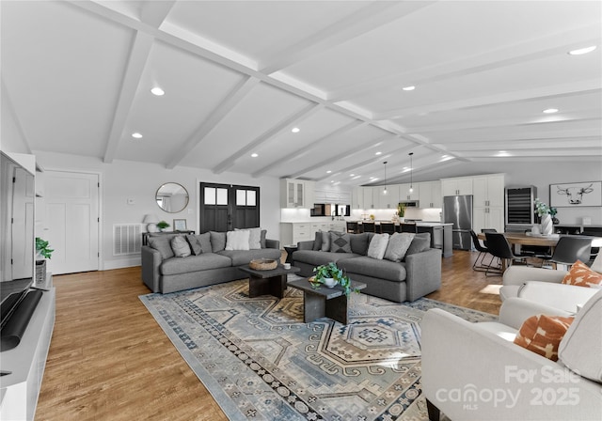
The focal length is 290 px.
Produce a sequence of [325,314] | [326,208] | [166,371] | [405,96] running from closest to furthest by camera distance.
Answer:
[166,371] → [325,314] → [405,96] → [326,208]

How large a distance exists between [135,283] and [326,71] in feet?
14.2

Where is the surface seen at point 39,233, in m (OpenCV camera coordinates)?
(-3.67, 0.32, 4.05)

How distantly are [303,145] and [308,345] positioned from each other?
180 inches

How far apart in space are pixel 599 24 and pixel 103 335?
505 centimetres

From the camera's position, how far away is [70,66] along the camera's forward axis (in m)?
2.96

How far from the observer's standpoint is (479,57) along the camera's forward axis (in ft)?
9.45

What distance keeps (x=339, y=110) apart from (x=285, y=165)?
338 centimetres

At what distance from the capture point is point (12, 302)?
200cm

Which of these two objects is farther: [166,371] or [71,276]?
[71,276]

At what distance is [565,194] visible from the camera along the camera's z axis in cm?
728

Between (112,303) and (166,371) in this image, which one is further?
(112,303)

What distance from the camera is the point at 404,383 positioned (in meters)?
1.96

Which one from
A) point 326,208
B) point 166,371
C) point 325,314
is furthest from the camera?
point 326,208

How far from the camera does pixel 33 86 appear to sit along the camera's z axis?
3246 mm

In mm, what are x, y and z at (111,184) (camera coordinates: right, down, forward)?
(-3882, -530, 5930)

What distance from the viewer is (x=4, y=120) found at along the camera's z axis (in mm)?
3197

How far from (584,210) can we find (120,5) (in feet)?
32.0

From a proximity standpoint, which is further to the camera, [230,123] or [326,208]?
[326,208]

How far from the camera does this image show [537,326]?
1.26 meters

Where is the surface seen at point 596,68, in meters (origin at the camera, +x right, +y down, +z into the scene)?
(3.05, -1.47, 2.99)

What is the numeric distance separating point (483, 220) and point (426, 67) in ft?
21.7

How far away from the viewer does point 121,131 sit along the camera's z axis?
14.4 feet
